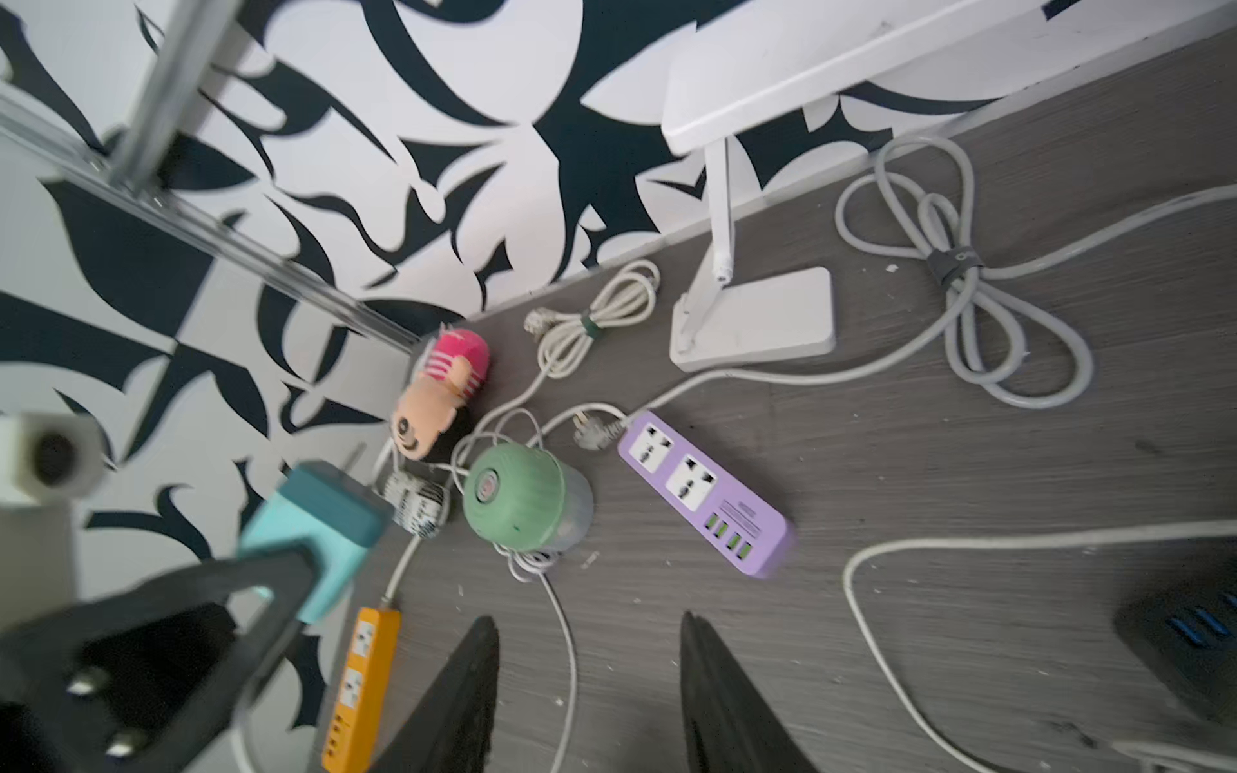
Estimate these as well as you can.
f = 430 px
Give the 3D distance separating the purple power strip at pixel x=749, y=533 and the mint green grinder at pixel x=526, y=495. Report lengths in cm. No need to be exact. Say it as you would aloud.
eighteen centimetres

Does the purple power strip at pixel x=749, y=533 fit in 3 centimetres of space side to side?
no

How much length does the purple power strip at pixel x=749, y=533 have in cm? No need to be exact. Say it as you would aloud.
sixteen centimetres

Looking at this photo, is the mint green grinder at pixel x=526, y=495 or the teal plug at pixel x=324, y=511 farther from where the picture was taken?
the mint green grinder

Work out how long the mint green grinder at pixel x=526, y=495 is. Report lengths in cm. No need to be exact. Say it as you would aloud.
thirteen centimetres

